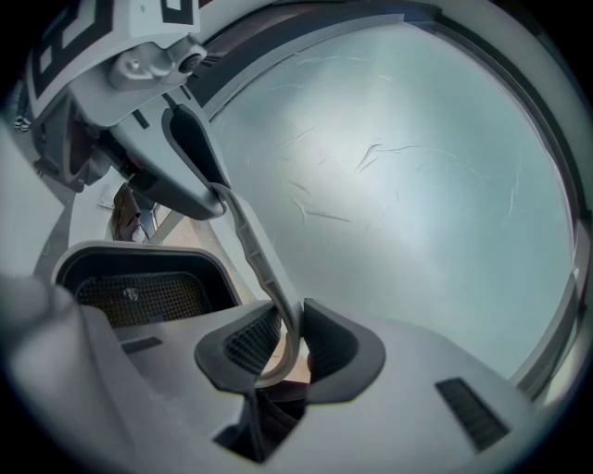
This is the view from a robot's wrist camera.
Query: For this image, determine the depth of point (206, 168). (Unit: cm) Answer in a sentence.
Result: The camera sees point (206, 168) at a depth of 10.4 cm.
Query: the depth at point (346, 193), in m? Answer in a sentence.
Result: Measured from the camera, point (346, 193) is 0.239 m away.
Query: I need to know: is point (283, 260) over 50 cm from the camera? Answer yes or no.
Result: No.
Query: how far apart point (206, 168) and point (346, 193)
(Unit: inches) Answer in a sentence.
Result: The distance of point (206, 168) from point (346, 193) is about 8.6 in.
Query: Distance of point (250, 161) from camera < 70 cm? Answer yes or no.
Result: Yes.
